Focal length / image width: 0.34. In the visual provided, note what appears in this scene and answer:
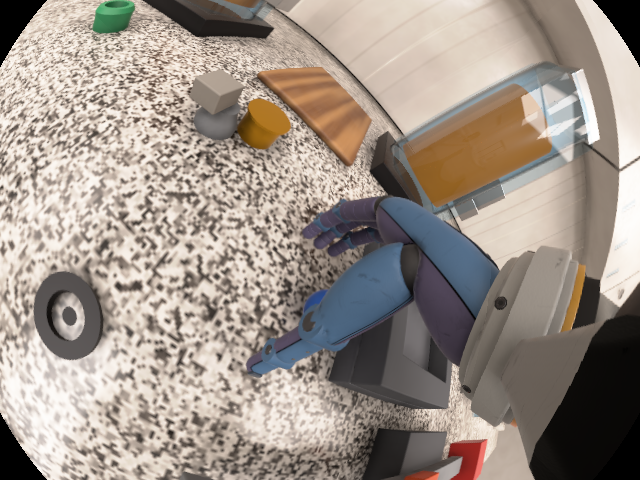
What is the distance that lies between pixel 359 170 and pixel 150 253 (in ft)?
1.255

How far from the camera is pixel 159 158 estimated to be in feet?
0.496

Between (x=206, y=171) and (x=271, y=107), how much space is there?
0.119 meters

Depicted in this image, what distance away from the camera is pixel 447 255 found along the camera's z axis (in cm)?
6.9

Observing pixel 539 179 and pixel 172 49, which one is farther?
pixel 539 179

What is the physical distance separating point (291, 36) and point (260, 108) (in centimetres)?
67.4

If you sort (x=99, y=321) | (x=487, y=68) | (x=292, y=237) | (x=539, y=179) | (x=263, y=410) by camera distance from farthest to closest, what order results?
(x=539, y=179), (x=487, y=68), (x=292, y=237), (x=263, y=410), (x=99, y=321)

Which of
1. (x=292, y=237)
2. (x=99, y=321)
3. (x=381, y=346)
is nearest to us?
(x=99, y=321)

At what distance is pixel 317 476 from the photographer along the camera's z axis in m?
0.130

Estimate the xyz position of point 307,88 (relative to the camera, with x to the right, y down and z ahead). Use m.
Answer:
(-0.025, -0.308, 0.371)

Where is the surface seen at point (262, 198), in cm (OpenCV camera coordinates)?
(-6.0, -4.4, 22.2)

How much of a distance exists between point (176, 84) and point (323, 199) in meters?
0.255

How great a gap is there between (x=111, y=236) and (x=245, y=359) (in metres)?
0.140

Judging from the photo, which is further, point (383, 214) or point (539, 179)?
point (539, 179)

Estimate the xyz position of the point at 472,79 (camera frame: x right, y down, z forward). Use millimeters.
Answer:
(661, -695, 602)

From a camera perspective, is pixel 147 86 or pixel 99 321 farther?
pixel 147 86

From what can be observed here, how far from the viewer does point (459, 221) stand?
1121 mm

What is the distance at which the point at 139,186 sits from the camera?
13.3cm

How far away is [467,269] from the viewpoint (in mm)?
61

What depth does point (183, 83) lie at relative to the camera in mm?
189

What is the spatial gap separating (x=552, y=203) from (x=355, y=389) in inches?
59.61

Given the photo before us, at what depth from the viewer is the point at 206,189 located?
17.9 cm

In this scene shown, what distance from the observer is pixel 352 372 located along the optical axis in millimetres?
181
